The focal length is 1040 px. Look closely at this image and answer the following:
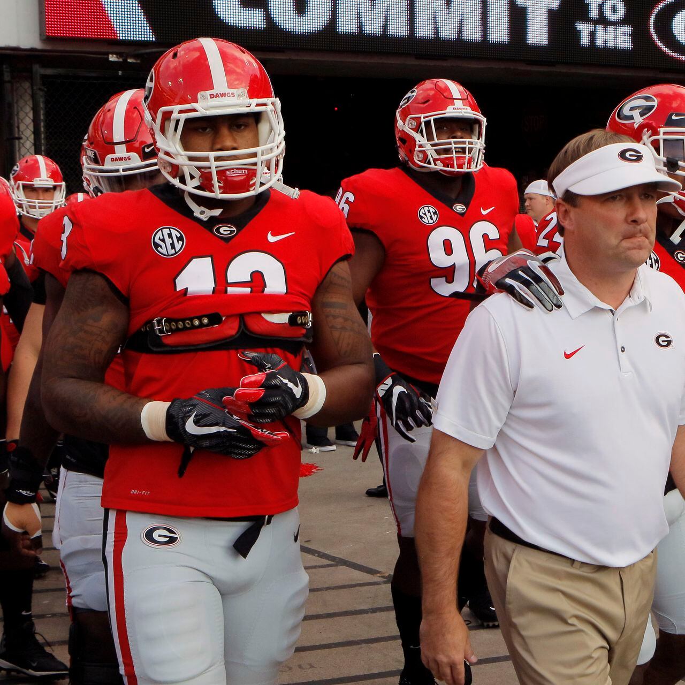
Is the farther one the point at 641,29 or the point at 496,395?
the point at 641,29

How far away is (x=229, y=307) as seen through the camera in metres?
2.45

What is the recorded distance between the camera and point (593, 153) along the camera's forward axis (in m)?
2.44

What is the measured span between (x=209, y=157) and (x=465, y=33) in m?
7.79

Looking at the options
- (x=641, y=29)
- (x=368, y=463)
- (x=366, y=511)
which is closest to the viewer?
(x=366, y=511)

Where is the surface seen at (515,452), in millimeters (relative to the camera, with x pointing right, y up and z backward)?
(398, -253, -2406)

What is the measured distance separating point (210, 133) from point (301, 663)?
7.50 ft

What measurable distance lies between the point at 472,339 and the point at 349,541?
3503 mm

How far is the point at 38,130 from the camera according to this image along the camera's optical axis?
8688 millimetres

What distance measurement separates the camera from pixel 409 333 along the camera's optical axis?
3926 mm

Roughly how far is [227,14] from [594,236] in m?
7.18

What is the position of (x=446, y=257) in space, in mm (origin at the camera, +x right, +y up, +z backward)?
(387, 316, -3887)

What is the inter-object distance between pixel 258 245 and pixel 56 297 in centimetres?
60

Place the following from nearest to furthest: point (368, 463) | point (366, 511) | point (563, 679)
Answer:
point (563, 679) → point (366, 511) → point (368, 463)

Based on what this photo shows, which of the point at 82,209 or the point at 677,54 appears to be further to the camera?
the point at 677,54

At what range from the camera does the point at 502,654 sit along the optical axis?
4.06m

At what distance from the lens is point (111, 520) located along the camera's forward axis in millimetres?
2461

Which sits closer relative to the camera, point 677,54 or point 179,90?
point 179,90

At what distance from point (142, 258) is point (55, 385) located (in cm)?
37

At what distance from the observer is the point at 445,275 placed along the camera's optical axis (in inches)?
153

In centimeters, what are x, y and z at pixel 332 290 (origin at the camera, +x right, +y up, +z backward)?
(-3, 13, -266)

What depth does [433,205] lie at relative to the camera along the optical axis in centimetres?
396

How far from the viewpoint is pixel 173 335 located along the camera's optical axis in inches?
96.0
